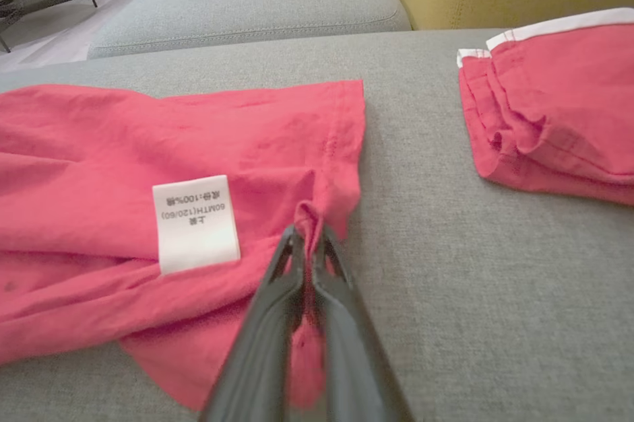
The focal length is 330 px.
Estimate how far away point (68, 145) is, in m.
0.189
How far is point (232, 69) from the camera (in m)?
0.290
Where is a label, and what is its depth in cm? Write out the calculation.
Location: (197, 224)
Opposite edges: (187, 181), (201, 266)
Span in pixels = √((201 − 187)² + (266 − 181)²) = 86 px
True span ≈ 3.0 cm
Depth = focal length × true span ÷ span in pixels = 330 × 3.0 ÷ 86 = 11.5 cm
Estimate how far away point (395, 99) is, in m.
0.228
